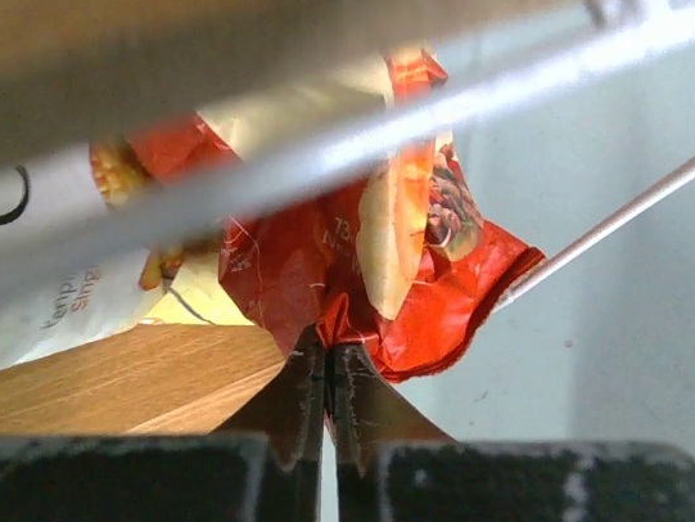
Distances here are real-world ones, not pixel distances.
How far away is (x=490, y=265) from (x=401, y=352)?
33 millimetres

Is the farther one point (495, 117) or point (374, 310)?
point (495, 117)

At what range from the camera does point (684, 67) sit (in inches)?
14.68

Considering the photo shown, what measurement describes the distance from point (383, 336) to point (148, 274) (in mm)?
89

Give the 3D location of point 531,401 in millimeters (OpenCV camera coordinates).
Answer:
(95, 73, 284)

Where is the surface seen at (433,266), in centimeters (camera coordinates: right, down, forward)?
(2.1, 0.2, 13.8)

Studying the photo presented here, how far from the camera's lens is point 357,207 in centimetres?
12.5

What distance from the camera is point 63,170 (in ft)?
0.45

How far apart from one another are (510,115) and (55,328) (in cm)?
27.9

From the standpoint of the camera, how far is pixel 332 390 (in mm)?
106

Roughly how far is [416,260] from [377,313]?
16 mm

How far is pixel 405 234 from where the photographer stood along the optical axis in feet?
0.41

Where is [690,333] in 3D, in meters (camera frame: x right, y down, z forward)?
(0.194, 0.041, 0.312)

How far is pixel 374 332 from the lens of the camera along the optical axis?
0.424 ft

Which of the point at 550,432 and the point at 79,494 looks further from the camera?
the point at 550,432

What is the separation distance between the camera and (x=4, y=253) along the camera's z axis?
123 millimetres

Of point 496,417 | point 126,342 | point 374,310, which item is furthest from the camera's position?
point 496,417

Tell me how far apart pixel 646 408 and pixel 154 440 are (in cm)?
31.8

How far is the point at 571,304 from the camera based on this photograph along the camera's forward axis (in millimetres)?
305

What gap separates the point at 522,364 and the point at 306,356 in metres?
0.20

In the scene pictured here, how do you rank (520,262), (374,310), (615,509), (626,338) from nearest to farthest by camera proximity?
(615,509) → (374,310) → (520,262) → (626,338)

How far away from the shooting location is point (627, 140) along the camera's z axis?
0.35 m
